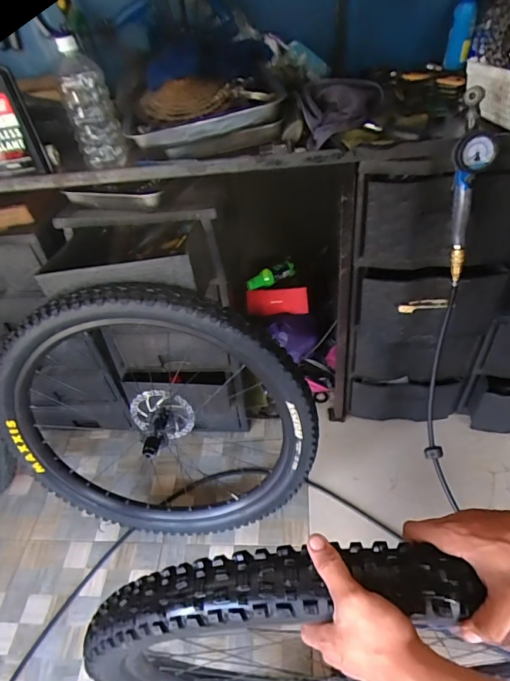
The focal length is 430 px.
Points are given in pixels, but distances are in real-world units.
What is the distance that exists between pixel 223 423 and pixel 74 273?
29.23 inches

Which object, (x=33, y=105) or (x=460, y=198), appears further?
(x=33, y=105)

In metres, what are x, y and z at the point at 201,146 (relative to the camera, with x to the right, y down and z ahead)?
(-0.099, -0.360, 0.792)

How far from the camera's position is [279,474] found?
1001 mm

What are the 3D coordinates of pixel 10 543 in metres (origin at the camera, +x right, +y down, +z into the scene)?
(-0.686, 0.571, 1.198)

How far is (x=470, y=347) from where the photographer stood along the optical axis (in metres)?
1.07

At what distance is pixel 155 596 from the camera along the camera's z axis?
1.494 feet

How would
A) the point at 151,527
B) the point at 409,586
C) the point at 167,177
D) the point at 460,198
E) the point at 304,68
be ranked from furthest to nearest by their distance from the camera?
the point at 151,527 → the point at 304,68 → the point at 167,177 → the point at 460,198 → the point at 409,586

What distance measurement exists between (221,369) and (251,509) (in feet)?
1.24

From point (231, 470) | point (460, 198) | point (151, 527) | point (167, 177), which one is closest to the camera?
point (460, 198)

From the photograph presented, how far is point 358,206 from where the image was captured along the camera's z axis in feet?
2.71

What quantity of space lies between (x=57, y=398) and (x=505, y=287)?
124.5cm

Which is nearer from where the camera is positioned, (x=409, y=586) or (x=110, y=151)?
(x=409, y=586)

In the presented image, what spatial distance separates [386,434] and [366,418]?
0.251ft

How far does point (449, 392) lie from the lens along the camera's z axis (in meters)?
1.21

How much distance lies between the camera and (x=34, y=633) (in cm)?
103.8

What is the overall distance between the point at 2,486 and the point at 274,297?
37.41 inches

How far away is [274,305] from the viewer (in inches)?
52.06

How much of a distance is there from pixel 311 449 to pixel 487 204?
597 millimetres

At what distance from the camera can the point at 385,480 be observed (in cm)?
118.5

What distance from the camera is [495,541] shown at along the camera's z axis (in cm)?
39.5

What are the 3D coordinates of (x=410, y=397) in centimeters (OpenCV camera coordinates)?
(45.0, 16.4, 123.4)

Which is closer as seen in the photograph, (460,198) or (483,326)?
(460,198)
